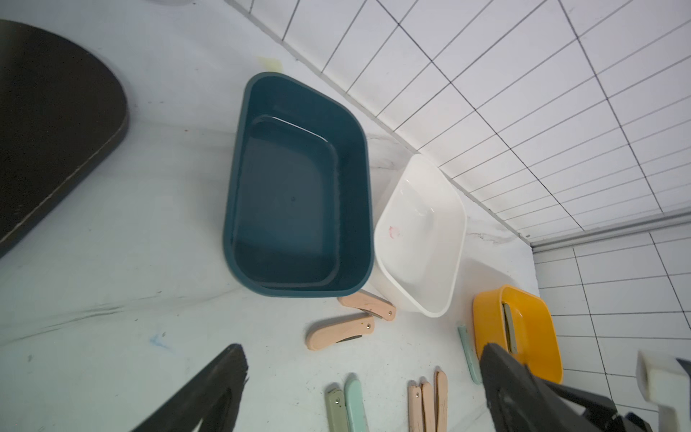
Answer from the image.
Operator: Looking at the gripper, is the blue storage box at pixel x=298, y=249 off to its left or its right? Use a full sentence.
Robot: With the gripper as reference, the blue storage box at pixel x=298, y=249 sits to the left.
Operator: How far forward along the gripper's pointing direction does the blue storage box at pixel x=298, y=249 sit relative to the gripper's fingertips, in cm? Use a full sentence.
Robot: The fingertips would draw level with the blue storage box at pixel x=298, y=249 after a forward move of 19.5cm.
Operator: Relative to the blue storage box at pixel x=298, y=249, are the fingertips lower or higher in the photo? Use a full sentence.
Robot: The fingertips are lower in the photo.
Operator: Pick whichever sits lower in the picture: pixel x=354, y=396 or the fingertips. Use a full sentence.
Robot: Pixel x=354, y=396 is lower in the picture.
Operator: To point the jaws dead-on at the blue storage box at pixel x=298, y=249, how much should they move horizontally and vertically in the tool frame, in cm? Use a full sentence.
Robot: In the end effector's frame, pointing the fingers straight at the blue storage box at pixel x=298, y=249 calls for a shift of 7.4cm to the left and 8.5cm down.
